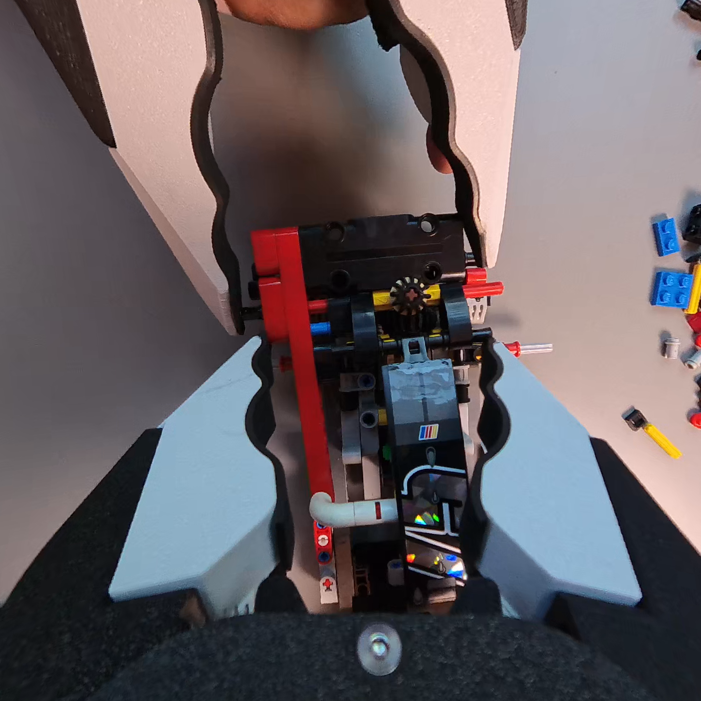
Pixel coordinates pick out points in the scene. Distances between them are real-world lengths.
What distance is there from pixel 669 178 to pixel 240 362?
0.21 m

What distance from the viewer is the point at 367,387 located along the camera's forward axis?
0.14m

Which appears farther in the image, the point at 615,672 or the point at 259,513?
the point at 259,513

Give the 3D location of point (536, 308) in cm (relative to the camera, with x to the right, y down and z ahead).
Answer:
(9.0, -1.9, 18.3)

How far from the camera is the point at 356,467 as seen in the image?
0.17 m

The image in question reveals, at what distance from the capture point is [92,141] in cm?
18.4

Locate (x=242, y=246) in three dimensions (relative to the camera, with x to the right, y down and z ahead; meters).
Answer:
(-0.048, -0.046, 0.186)

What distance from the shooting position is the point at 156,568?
0.06 m

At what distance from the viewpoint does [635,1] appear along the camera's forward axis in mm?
173

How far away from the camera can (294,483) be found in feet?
0.63

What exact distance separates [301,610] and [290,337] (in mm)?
95

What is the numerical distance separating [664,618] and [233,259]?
0.14 metres

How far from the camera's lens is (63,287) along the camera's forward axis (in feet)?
0.62

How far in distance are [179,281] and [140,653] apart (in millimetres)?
160

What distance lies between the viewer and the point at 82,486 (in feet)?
0.64

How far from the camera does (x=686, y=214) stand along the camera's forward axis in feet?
0.58

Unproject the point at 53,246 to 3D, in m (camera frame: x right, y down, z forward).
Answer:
(-0.129, -0.044, 0.187)

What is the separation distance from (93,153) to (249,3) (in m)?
0.10

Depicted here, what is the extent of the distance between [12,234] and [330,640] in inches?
8.57
